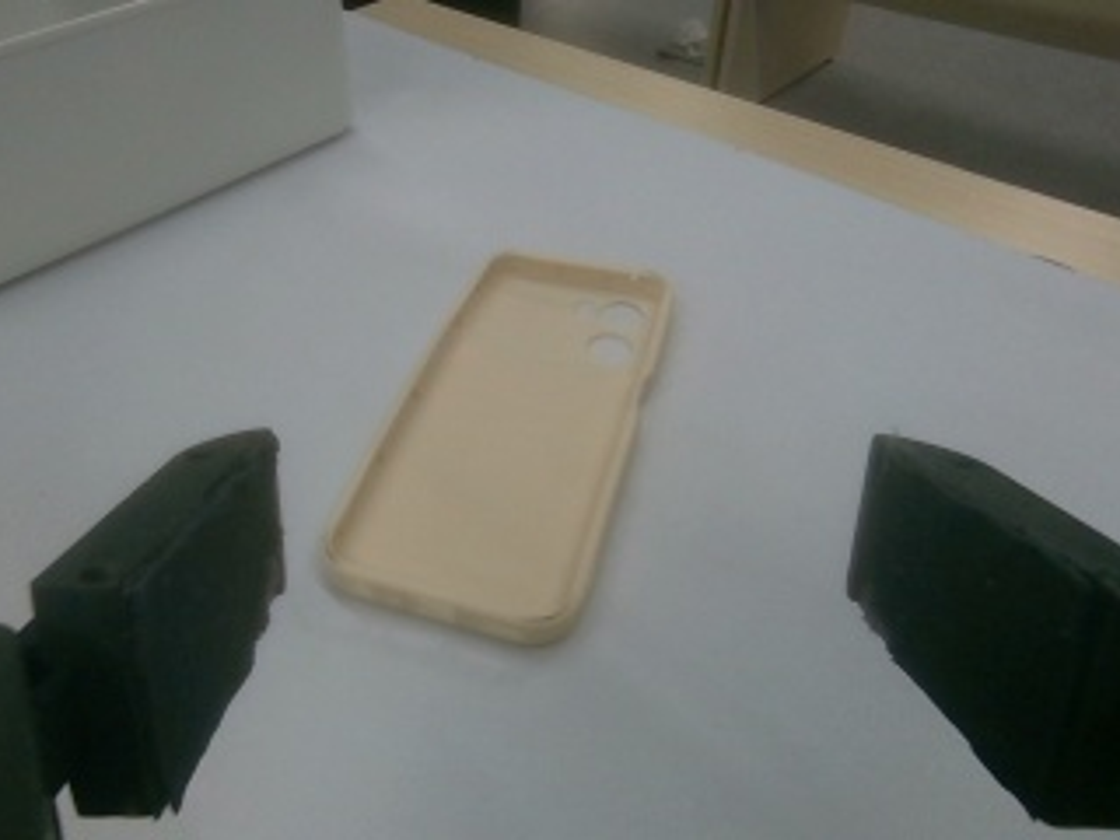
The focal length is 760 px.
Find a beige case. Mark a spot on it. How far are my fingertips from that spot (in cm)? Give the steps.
Where the fingertips would meet: pixel (556, 463), depth ≈ 11.2 cm
Beige case: pixel (467, 526), depth ≈ 24.2 cm
Ahead = object depth - fingertip depth = 24.2 - 11.2 = 13.0 cm
Right of the fingertips ≈ -1.8 cm
Down from the fingertips ≈ 2.8 cm
Straight-line distance = √(ahead² + right² + down²) = √(13.0² + (-1.8)² + 2.8²) = 13.4 cm
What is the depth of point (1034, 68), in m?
1.983
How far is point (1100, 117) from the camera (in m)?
1.791
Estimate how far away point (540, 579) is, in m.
0.228
